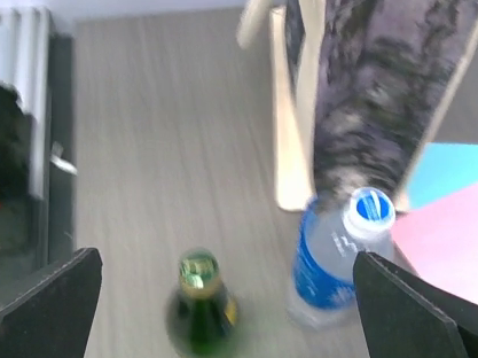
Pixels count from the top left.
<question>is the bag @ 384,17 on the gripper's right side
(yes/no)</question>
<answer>yes</answer>
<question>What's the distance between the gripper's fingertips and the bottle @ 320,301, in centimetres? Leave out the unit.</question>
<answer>23.7</answer>
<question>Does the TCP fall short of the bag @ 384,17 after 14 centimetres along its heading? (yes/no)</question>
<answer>yes</answer>
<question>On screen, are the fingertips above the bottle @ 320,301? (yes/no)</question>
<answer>yes</answer>
